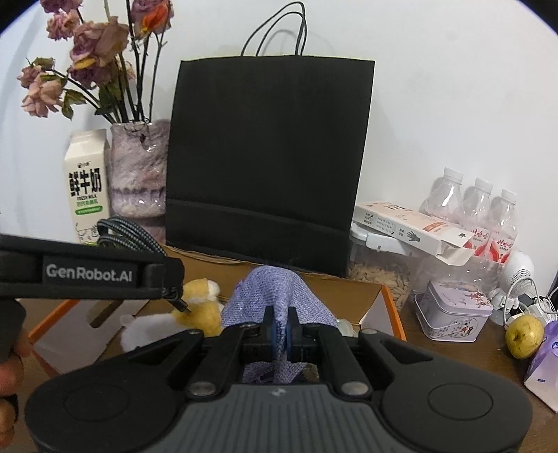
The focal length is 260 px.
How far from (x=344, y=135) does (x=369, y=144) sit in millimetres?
130

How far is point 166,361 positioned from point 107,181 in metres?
0.391

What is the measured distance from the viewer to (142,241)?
6.03 inches

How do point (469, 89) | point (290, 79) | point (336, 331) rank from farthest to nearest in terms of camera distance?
point (469, 89), point (290, 79), point (336, 331)

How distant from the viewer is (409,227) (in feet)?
0.894

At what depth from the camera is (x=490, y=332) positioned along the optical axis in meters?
0.316

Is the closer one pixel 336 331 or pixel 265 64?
pixel 336 331

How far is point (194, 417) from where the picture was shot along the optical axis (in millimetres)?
44

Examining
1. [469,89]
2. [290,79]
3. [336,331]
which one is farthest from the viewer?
[469,89]

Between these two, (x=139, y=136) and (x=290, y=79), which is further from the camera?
(x=139, y=136)

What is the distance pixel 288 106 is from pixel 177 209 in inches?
8.01

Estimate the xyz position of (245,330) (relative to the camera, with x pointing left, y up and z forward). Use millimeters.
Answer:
(13, -30, 94)

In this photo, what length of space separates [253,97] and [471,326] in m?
0.423

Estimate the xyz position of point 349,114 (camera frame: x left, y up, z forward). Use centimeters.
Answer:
(-7.4, 14.4, 23.8)

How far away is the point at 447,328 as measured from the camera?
29.1cm

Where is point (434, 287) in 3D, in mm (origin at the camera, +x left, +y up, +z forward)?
(-223, -52, 324)

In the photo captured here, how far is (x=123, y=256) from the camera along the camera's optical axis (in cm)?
7.5

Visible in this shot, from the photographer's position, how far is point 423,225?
27.7cm

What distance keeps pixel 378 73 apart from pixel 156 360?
0.423 m

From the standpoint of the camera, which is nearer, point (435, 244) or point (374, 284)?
point (435, 244)

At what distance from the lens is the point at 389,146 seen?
0.346 meters

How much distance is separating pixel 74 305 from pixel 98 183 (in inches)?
8.43

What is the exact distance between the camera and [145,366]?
60 millimetres
